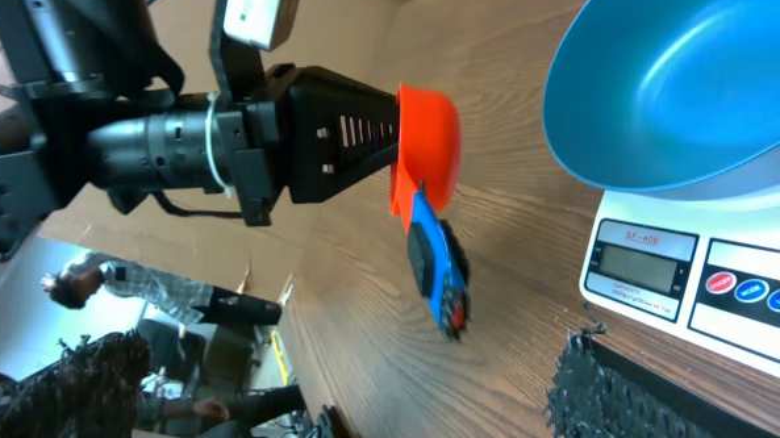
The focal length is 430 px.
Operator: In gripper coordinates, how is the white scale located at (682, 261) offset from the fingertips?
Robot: right 20.1 centimetres / down 7.2 centimetres / forward 15.2 centimetres
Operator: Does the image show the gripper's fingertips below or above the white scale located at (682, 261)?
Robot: below
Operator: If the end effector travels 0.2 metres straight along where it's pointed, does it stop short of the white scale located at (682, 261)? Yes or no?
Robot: no
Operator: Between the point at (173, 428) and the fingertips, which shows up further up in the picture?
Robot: the fingertips
